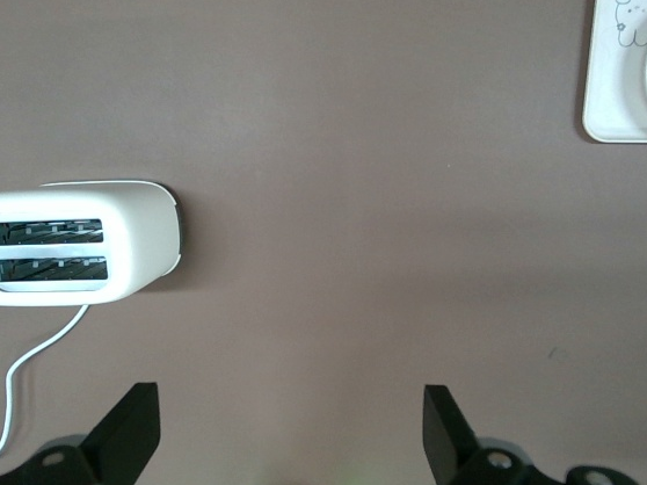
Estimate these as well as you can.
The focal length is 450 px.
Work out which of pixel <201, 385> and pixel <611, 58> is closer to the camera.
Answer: pixel <611, 58>
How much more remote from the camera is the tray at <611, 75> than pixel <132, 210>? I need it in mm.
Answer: 82
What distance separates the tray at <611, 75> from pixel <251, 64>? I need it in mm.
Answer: 476
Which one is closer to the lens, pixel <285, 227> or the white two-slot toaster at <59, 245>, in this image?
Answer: white two-slot toaster at <59, 245>
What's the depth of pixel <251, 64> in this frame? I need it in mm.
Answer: 600
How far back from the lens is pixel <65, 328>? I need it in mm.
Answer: 672
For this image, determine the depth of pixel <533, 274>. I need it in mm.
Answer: 640
